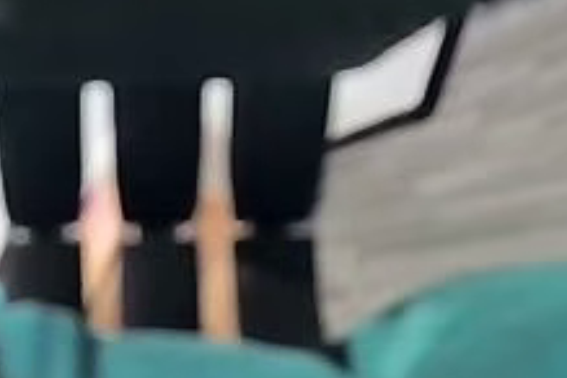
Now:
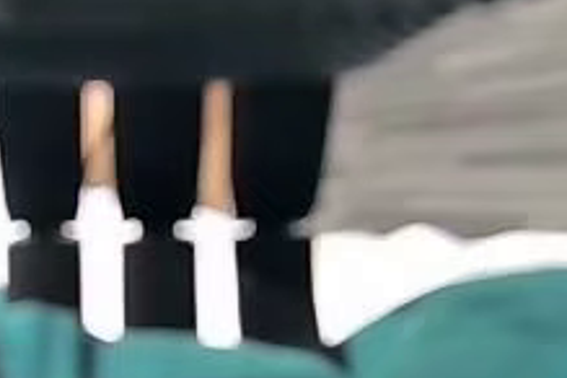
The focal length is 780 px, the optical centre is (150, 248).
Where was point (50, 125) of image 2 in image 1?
on the gripper
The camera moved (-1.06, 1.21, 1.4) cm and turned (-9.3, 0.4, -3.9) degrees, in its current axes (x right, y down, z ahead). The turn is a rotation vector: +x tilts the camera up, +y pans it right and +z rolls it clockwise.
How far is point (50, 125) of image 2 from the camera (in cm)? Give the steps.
Match in image 1: it moves with the camera, so can't triangulate
Estimated depth ≈ 12.8 cm
